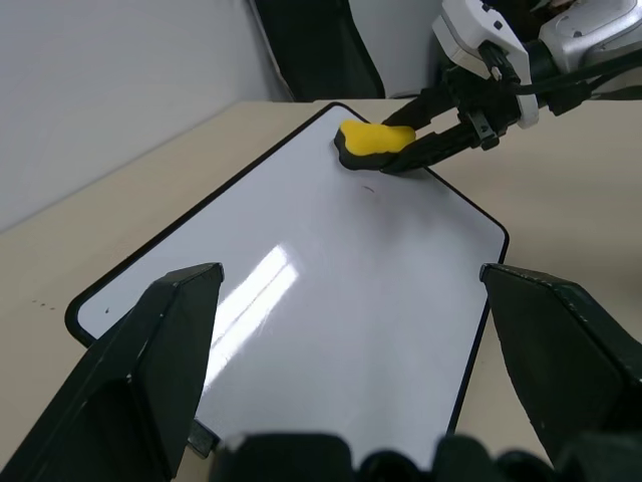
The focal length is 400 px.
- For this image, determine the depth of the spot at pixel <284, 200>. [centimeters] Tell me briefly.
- Measured from the camera, the spot at pixel <284, 200> is 25.9cm away.
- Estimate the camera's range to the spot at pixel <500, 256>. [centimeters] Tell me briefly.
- Along the camera's viewing axis, the spot at pixel <500, 256> is 32.5cm out.
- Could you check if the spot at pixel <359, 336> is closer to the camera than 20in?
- Yes.
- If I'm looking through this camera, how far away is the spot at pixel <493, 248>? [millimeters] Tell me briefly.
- Looking through the camera, the spot at pixel <493, 248> is about 327mm away.
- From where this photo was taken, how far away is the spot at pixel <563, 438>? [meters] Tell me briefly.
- The spot at pixel <563, 438> lies at roughly 0.070m from the camera.
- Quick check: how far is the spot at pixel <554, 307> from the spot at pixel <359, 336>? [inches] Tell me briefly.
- Straight-line distance, the spot at pixel <554, 307> to the spot at pixel <359, 336>: 6.4in.
